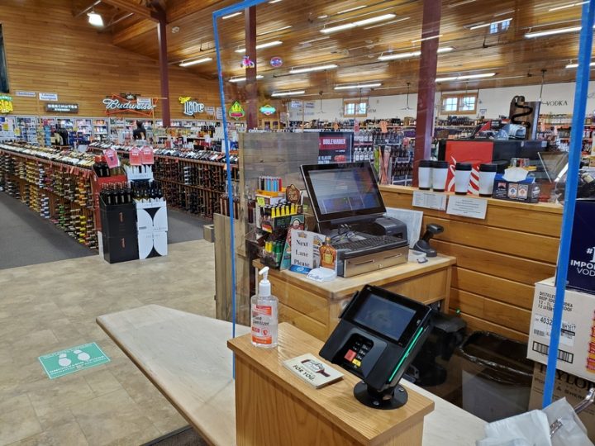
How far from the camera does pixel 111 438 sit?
246 centimetres

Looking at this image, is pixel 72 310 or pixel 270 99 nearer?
pixel 270 99

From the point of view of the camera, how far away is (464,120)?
14.3 metres

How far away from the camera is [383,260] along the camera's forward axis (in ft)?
6.82

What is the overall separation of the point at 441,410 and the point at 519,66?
13.3ft

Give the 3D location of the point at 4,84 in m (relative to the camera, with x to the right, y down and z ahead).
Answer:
(-10.11, -4.78, 15.05)

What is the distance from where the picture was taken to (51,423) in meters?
2.60

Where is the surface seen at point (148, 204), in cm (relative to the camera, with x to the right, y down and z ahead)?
(-205, -26, 598)

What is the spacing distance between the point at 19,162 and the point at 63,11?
827cm

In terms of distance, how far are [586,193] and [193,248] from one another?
18.6ft

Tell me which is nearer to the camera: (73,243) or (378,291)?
(378,291)

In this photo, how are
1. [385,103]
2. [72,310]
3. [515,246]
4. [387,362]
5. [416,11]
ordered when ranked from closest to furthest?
1. [387,362]
2. [515,246]
3. [416,11]
4. [72,310]
5. [385,103]

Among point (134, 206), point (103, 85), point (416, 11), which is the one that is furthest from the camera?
point (103, 85)

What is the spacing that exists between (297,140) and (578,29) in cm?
160

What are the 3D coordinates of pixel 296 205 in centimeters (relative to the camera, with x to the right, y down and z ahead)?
(-1, -9, 213)

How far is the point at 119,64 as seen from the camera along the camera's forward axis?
17609 mm

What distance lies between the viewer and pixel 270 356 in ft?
3.73

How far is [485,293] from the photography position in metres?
2.29

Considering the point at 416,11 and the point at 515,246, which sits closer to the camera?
the point at 515,246

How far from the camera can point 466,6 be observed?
3.01 meters

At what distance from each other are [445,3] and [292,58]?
3.66 feet

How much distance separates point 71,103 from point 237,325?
56.4 ft

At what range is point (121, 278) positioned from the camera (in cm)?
530
